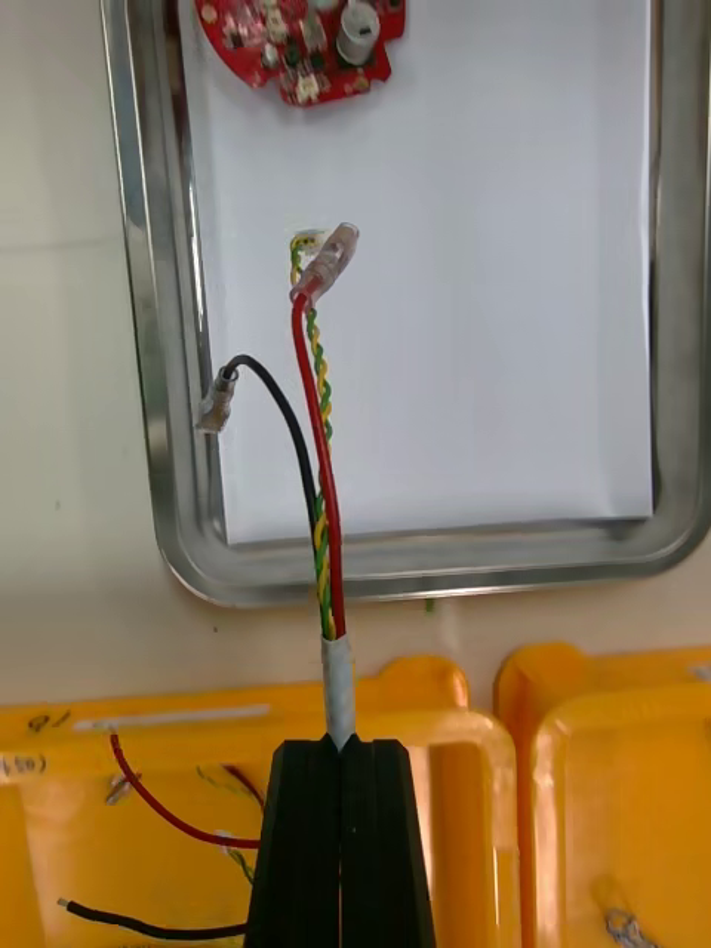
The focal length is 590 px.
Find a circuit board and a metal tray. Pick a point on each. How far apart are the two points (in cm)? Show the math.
Circuit board: at (304, 37), depth ≈ 24.7 cm
Metal tray: at (160, 491), depth ≈ 25.7 cm
Difference in the image plane ≈ 20.4 cm
Depth difference = 25.7 − 24.7 = 1.0 cm
Straight-line distance = √(difference in the image plane² + depth difference²) = √(20.4² + 1.0²) = 20.4 cm
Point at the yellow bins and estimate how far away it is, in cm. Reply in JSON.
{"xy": [445, 713], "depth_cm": 24.0}
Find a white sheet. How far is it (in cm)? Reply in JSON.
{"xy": [491, 295], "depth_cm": 27.6}
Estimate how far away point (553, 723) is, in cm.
24.2
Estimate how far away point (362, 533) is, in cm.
29.2
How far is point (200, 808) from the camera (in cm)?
31.3
